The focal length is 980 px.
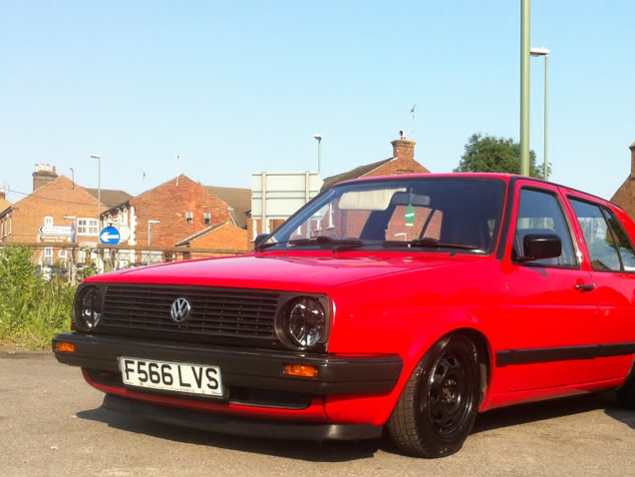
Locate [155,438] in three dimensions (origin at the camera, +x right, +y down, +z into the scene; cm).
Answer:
(-83, 103, 502)

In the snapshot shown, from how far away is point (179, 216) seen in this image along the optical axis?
72.2 meters

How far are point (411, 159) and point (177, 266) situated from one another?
5180 cm

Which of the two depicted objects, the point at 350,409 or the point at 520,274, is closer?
the point at 350,409

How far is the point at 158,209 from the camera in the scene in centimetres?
7230

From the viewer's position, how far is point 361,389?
4270mm

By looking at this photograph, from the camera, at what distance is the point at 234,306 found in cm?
451

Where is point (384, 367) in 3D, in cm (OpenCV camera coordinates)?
(30, 58, 434)

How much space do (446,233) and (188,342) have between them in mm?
1626

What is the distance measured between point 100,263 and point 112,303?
7011mm

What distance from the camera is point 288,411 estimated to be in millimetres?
4313

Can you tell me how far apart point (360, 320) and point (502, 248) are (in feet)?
4.24

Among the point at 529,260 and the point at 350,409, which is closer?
the point at 350,409

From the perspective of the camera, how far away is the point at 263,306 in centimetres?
442

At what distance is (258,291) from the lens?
446 centimetres

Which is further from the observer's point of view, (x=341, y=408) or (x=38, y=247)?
(x=38, y=247)

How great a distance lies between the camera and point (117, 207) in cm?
7731

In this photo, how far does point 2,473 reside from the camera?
14.0ft

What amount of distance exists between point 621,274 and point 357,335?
2.82 metres

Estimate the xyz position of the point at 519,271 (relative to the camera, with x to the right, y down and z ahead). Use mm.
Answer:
(1114, 183, 5327)

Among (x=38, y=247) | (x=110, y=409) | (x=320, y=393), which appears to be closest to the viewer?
(x=320, y=393)

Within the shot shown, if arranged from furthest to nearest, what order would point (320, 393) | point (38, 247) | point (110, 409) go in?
1. point (38, 247)
2. point (110, 409)
3. point (320, 393)

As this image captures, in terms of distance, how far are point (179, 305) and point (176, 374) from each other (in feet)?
1.15
